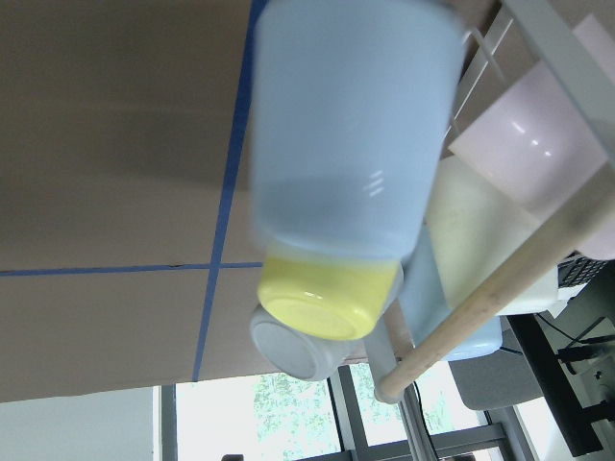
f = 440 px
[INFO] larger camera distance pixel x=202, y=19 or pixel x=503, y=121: pixel x=202, y=19
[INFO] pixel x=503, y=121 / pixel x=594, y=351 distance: 63.7 centimetres
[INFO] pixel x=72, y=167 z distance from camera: 30.8 centimetres
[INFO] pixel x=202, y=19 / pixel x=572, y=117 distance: 18.6 centimetres
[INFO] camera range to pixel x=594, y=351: 65.3 centimetres
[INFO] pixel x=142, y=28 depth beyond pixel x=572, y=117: 8.1 centimetres
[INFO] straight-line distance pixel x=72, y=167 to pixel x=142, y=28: 12.3 centimetres
